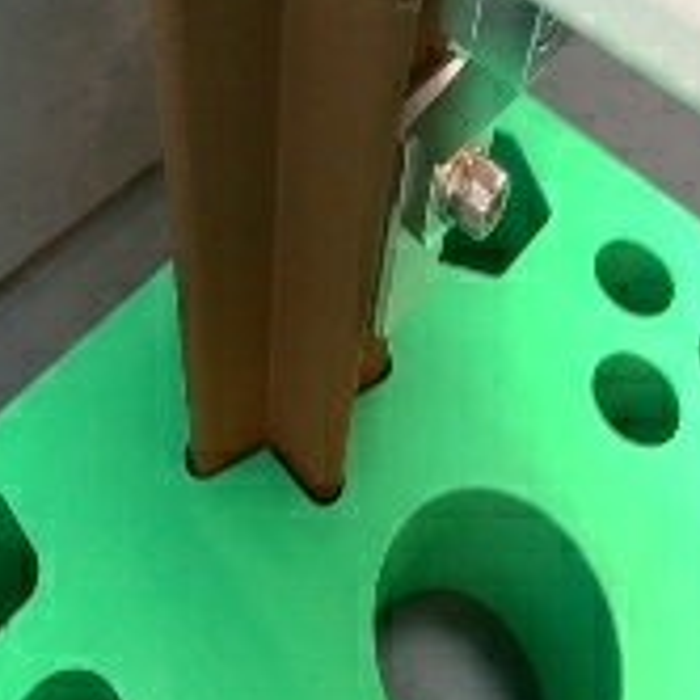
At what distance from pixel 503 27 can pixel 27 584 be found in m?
0.157

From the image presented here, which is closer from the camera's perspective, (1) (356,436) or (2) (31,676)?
(2) (31,676)

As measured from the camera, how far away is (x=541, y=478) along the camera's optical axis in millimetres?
163

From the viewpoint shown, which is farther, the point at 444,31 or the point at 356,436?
the point at 356,436

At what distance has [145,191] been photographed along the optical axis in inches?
10.40

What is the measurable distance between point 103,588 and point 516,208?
0.153 meters

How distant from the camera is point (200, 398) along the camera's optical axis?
0.467 ft

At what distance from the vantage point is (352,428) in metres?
0.165

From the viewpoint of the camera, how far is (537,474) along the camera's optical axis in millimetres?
163

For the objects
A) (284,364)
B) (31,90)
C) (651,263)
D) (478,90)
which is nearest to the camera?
(478,90)

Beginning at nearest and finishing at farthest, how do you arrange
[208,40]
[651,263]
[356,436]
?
[208,40] → [356,436] → [651,263]

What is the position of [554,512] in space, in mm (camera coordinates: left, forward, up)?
(-47, 159, -28)

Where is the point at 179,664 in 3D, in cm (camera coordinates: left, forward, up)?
(3.6, 13.6, -5.0)

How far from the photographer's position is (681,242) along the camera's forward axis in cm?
20.1

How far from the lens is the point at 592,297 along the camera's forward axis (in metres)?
0.189

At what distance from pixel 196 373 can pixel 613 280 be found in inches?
5.27

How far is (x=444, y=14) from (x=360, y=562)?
8.8 cm

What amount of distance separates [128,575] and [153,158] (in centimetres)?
16.1

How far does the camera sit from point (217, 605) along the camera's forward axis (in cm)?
14.2

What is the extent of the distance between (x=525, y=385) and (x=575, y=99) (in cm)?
17.1

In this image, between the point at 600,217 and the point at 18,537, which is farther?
the point at 600,217

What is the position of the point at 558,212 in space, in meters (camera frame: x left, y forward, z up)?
(-0.061, 0.203, 0.030)

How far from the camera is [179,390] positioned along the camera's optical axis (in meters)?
0.166
